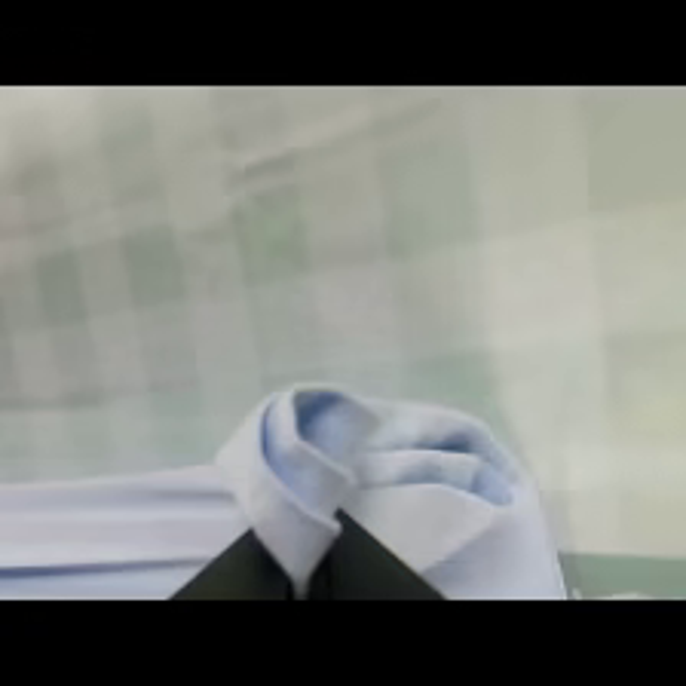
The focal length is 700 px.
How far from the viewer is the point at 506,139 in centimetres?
24.8

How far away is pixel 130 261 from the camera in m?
0.362

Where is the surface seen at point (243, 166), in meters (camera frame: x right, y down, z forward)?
(-0.024, -0.096, 0.314)

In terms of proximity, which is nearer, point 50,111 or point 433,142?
point 433,142

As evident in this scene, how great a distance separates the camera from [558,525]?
10.36 inches

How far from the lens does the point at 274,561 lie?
148mm

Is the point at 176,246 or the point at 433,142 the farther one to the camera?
the point at 176,246

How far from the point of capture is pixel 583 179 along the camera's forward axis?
0.236 m

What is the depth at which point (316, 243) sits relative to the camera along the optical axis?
29.8 centimetres

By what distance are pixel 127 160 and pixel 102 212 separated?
0.032 m

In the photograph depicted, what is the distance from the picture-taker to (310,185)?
11.65 inches

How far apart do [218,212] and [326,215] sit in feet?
0.193

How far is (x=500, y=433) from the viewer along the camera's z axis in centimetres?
26.9

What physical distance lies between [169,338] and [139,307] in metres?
0.025

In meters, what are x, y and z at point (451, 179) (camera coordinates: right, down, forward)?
(0.057, -0.076, 0.261)

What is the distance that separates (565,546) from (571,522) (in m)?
0.010

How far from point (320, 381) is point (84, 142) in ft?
0.592

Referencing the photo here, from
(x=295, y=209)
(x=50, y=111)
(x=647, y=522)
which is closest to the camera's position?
(x=647, y=522)

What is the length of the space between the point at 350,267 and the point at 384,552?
0.161 meters

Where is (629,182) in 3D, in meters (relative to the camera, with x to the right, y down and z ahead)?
(0.108, -0.065, 0.229)

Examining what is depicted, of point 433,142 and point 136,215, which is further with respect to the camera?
point 136,215

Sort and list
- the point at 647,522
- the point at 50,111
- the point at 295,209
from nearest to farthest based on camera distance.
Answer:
the point at 647,522, the point at 295,209, the point at 50,111

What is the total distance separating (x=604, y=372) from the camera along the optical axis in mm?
244
